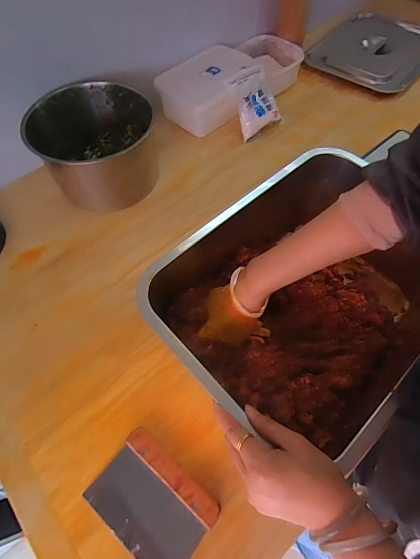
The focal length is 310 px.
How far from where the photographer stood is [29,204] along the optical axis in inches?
25.06

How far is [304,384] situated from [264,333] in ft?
0.347

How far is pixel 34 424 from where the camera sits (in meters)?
0.452

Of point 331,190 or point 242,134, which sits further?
point 242,134

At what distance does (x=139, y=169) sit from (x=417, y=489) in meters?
0.638

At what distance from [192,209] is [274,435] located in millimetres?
480

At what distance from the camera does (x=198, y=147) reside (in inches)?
29.37

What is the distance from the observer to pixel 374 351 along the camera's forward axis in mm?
425

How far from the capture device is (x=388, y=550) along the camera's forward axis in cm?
24.2

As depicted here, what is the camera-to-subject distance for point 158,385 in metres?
0.482

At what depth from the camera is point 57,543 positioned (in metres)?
0.401

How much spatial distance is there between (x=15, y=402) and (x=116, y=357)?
0.157 m

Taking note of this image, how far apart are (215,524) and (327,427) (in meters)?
0.190

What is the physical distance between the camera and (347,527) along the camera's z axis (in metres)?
0.248

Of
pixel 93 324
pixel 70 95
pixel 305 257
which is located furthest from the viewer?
pixel 70 95

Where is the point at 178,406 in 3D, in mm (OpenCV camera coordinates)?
(-48, 191, 469)

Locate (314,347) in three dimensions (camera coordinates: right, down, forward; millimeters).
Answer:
(140, 90, 418)

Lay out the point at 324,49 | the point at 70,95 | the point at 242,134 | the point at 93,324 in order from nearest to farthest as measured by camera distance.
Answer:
the point at 93,324 < the point at 70,95 < the point at 242,134 < the point at 324,49

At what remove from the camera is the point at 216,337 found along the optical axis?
0.432m

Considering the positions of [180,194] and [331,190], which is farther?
[180,194]

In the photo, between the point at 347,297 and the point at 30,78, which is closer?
the point at 347,297

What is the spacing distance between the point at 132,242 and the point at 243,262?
23.7cm

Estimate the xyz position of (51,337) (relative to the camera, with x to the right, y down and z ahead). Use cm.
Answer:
(-26.3, 9.5, 52.0)
